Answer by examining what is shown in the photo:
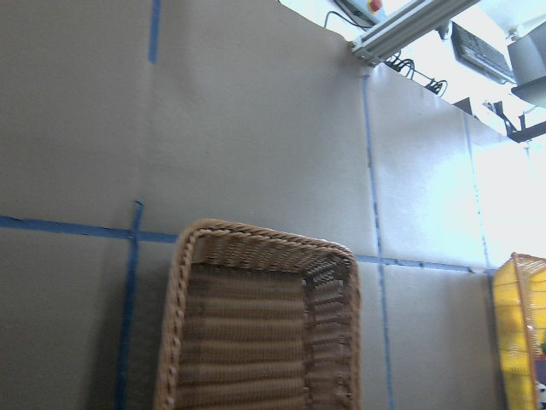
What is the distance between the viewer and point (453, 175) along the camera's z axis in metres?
0.87

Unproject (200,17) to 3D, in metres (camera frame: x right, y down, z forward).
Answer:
(-0.096, -0.249, 0.520)

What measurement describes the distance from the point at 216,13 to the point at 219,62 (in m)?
0.08

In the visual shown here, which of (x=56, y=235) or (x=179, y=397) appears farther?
(x=179, y=397)

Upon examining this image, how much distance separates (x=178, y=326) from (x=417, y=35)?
632 mm

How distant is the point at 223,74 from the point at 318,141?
0.588 ft

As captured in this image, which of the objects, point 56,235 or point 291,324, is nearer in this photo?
point 56,235

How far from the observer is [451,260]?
78.6 centimetres

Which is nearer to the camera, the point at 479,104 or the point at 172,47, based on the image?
the point at 172,47

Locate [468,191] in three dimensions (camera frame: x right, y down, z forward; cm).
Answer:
(44.5, -3.6, 90.4)

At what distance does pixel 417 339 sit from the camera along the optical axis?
2.147 feet

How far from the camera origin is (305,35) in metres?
0.66

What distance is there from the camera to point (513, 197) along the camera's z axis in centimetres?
107.1

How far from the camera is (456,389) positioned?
0.69m

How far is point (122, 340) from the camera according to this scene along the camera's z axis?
0.35 m

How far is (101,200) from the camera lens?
0.38 m

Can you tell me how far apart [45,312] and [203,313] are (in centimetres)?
14.4

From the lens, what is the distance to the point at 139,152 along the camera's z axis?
1.377 ft

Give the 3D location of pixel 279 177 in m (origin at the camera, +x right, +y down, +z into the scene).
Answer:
(0.008, -0.041, 0.542)

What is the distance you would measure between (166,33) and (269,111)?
0.539 ft

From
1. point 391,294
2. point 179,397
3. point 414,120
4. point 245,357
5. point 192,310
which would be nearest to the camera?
point 179,397

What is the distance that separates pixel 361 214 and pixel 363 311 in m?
0.15

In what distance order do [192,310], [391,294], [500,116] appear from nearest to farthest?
[192,310], [391,294], [500,116]
